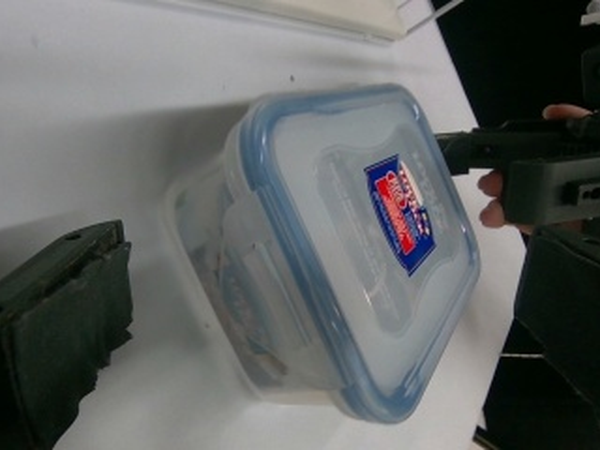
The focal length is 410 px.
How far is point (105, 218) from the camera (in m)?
0.11
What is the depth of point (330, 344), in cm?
9.7
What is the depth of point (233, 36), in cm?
17.9
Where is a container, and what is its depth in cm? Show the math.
Location: (338, 254)
Endpoints: (262, 99), (411, 414)
Span in pixels = √((411 − 262)² + (414 − 99)²) = 348 px
Real span ≈ 9.3 cm
Distance from the camera = focal length × real span / span in pixels = 410 × 9.3 / 348 = 11.0 cm
